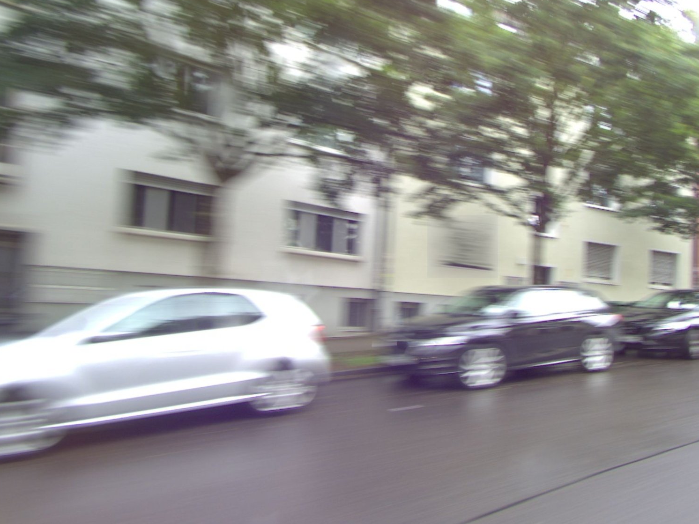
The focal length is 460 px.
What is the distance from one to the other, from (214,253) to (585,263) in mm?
15173

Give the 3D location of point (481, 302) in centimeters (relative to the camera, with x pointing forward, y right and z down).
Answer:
(862, 250, 74)

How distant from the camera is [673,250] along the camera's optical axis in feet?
64.1

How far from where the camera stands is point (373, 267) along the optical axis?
14212mm

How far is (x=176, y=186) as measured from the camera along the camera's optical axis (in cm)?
1120

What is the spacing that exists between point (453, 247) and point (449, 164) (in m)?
9.62

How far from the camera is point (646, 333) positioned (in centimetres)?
928

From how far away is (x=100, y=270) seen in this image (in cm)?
1020

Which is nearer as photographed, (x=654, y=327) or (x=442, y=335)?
(x=442, y=335)

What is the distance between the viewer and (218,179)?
7.69 metres

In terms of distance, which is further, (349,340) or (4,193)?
(349,340)

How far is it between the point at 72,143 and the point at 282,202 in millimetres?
4875

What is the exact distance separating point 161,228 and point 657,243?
1915cm

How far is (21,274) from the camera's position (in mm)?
9638

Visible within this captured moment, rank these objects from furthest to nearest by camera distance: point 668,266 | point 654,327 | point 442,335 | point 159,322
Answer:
point 668,266 → point 654,327 → point 442,335 → point 159,322

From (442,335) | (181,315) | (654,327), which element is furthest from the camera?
(654,327)

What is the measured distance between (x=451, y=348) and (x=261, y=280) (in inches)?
276

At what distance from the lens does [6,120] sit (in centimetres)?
732

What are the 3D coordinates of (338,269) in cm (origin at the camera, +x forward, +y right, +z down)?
(1353, -32, 20)

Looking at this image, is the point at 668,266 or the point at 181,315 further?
the point at 668,266

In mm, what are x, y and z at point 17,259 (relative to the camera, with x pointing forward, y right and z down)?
(9684, -6791, -45)

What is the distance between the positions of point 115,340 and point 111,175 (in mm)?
7140

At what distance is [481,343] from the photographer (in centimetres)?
657
